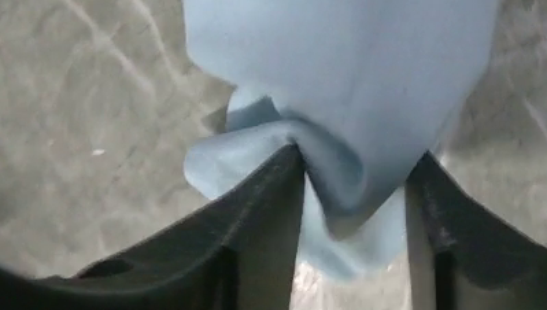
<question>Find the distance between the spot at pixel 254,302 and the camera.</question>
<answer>Close to 3.5 in.</answer>
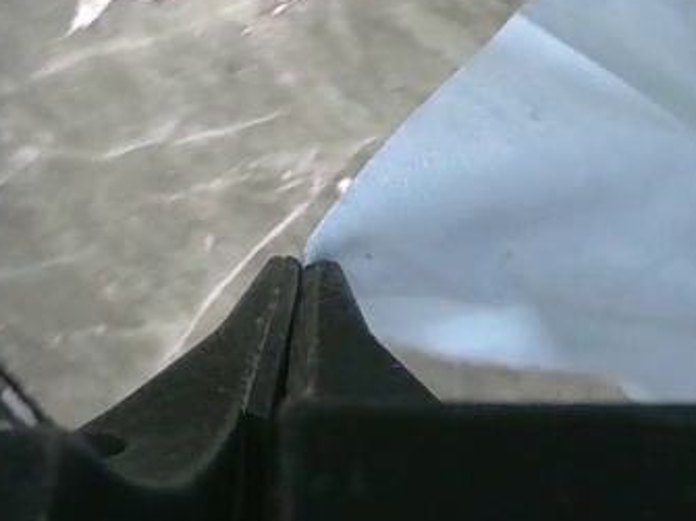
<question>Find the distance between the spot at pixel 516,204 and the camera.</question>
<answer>Close to 6.7 in.</answer>
